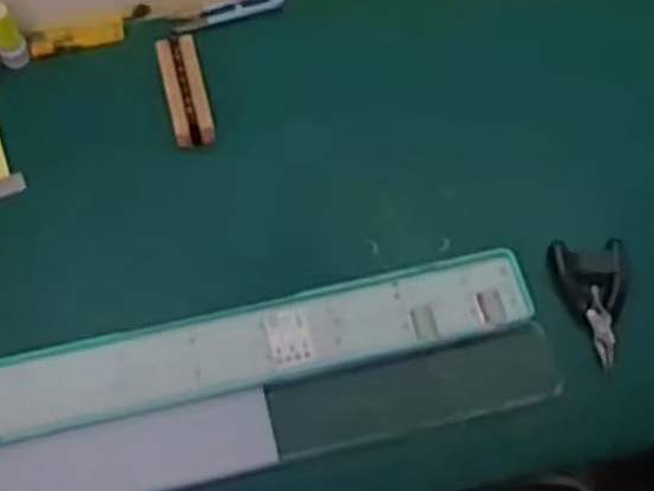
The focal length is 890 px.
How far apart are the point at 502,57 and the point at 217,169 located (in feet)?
0.870

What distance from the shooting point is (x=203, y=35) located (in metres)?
0.752

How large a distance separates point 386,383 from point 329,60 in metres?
0.305

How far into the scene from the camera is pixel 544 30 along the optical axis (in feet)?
2.493

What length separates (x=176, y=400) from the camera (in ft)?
2.035

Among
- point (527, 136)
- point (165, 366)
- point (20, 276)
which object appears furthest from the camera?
point (527, 136)

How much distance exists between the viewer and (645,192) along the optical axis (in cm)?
74.5

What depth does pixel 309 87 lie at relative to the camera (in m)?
0.789

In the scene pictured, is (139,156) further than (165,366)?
Yes

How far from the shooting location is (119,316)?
768 mm

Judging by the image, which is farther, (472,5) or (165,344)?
(472,5)

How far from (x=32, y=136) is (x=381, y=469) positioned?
372 millimetres

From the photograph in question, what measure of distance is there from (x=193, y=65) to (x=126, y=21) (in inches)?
3.44

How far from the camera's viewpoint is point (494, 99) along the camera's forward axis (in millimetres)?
782

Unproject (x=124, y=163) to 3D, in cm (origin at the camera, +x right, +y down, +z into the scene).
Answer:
(-17.0, -6.9, 74.2)

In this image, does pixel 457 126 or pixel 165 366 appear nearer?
pixel 165 366

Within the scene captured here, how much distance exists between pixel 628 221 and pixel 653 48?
14.1 centimetres

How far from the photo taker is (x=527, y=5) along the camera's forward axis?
761 mm

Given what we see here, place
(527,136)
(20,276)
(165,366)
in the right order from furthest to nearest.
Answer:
(527,136)
(20,276)
(165,366)

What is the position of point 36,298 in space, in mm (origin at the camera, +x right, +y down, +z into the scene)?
(-237, 43, 720)

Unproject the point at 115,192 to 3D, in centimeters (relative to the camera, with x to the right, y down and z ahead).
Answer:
(-17.8, -4.4, 74.3)

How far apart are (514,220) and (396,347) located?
220 mm

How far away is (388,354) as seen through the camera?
63.1cm
